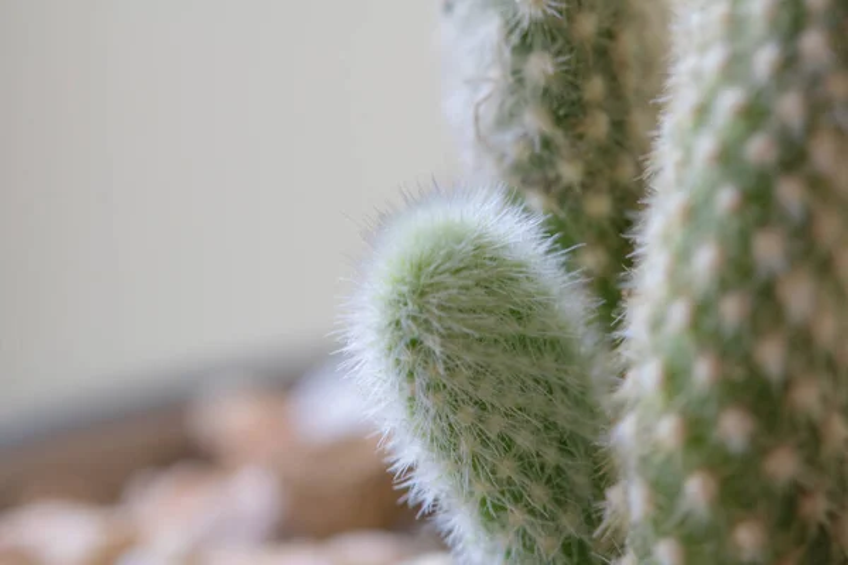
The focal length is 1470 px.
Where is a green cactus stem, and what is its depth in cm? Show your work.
Pixel: (486, 379)
Endpoints: (430, 195), (543, 562)
Apparent size = √((543 - 430)² + (562 - 195)²) = 384 px
Physical size ≈ 3.8 cm
Depth = focal length × physical size / apparent size = 1470 × 3.8 / 384 = 14.5 cm
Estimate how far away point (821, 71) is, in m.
0.124
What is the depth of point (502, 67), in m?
0.154
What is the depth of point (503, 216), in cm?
14.7
